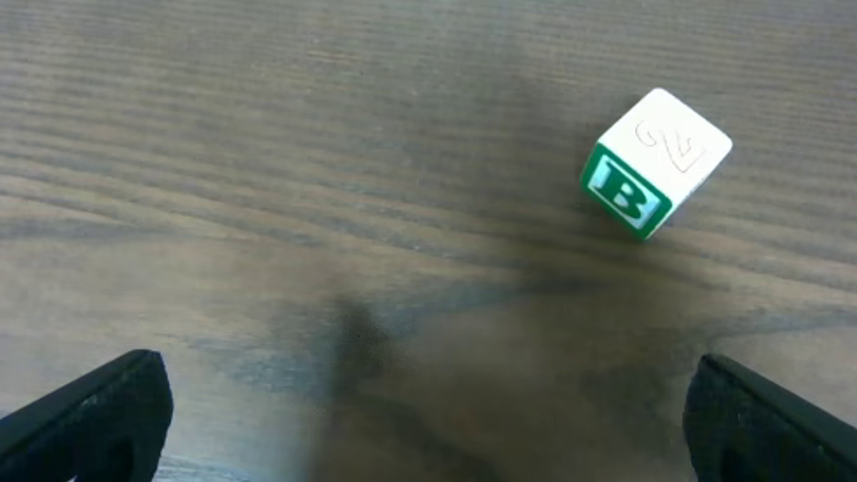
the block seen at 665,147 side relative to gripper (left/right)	Right.
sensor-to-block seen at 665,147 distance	0.17 m.
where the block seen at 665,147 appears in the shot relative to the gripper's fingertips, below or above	Above.
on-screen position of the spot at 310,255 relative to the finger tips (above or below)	Above.
